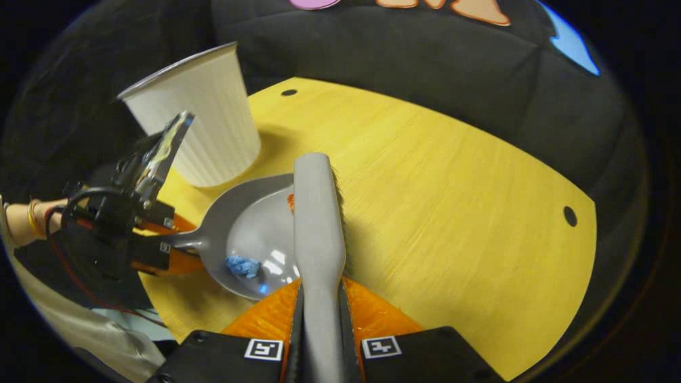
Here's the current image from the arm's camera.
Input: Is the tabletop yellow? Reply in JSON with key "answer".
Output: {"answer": "yes"}
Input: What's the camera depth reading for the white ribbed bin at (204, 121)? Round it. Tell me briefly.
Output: In this image, the depth of the white ribbed bin at (204, 121) is roughly 23 cm.
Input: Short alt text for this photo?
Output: Grippers holding a brush and dustpan
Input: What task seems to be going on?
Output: Sweeping up scraps
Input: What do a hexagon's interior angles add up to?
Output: The interior angles of a hexagon add up to 720 degrees.
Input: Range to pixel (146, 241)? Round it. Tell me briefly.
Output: The estimated depth of pixel (146, 241) from the camera is 15 cm.
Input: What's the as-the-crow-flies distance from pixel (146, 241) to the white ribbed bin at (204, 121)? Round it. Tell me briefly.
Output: Straight-line distance, pixel (146, 241) to the white ribbed bin at (204, 121): 18 cm.
